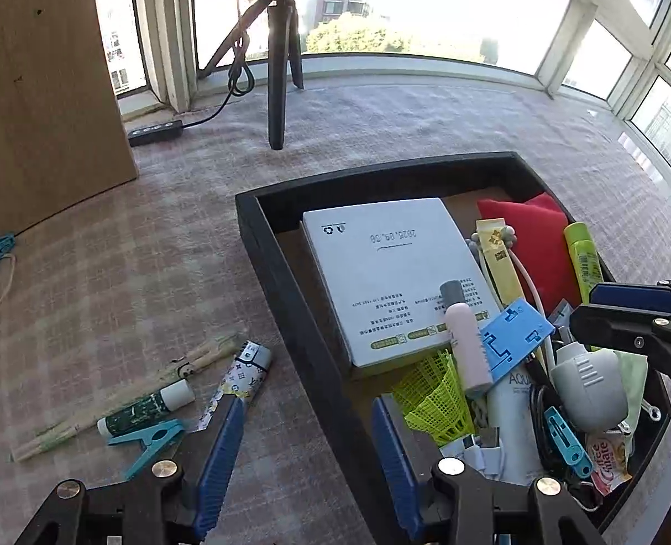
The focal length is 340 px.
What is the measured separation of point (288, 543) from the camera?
0.155 metres

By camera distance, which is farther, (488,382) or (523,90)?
(523,90)

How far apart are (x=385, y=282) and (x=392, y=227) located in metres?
0.050

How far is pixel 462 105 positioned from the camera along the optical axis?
48.8cm

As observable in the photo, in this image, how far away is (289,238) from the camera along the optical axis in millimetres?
273

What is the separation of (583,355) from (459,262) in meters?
0.115

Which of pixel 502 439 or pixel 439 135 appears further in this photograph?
pixel 439 135

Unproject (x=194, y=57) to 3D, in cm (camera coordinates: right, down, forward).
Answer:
(-16.7, -27.5, 33.6)

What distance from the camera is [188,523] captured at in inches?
2.12

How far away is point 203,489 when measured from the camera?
0.209ft

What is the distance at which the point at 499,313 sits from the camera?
0.735 feet

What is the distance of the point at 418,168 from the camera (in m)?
0.288

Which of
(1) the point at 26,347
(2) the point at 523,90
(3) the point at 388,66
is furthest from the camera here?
(2) the point at 523,90

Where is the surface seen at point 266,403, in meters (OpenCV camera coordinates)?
(-0.044, 0.083, 0.202)

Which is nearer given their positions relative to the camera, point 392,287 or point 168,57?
point 392,287

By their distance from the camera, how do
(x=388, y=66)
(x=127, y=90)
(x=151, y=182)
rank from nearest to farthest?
(x=151, y=182) → (x=127, y=90) → (x=388, y=66)

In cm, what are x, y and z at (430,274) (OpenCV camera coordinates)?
(6.7, 0.0, 23.1)

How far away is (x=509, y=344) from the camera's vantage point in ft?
0.647

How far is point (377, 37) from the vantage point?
47.7cm

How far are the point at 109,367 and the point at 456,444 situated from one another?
9.32 inches

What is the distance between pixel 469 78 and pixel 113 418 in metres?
0.767

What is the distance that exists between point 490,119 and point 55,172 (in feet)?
1.963

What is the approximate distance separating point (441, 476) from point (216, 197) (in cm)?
28.3
